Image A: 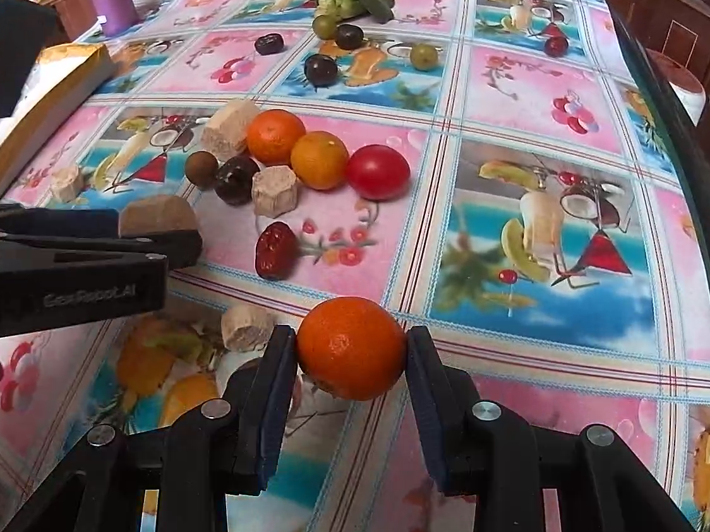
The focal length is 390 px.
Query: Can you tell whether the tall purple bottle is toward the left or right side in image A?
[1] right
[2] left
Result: [2] left
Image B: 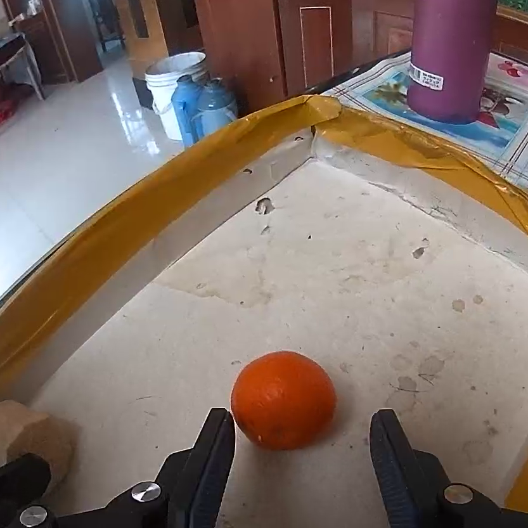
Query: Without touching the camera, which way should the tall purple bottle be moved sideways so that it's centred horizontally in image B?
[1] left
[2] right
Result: [1] left
